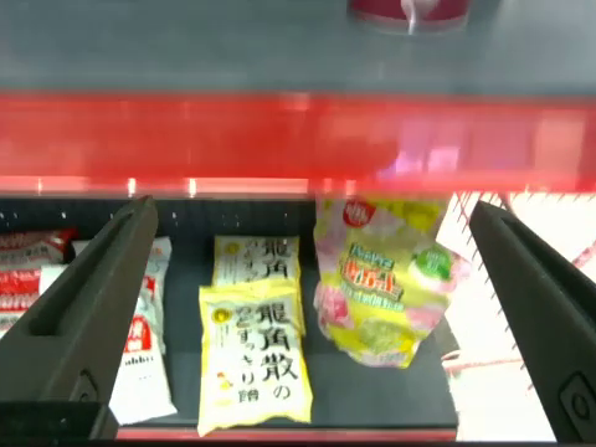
From the camera, how far is pixel (256,212)? [centimetres] Round it. Leave out the unit. -> 60
Please tell me the depth of pixel (212,234) as seen from the camera. [centimetres] Round it. Leave out the unit. -> 62
Depth to pixel (34,52), please. [centimetres] Round it. Leave out the unit. -> 18
What's the z-distance of pixel (419,407) from the camera? [centimetres] Round it. Leave out the unit. -> 47
Between pixel (389,139) and pixel (266,31), what's closest to the camera? -> pixel (389,139)
how far between pixel (34,52) and pixel (419,407)
[centimetres] Round it. Leave out the unit. -> 49
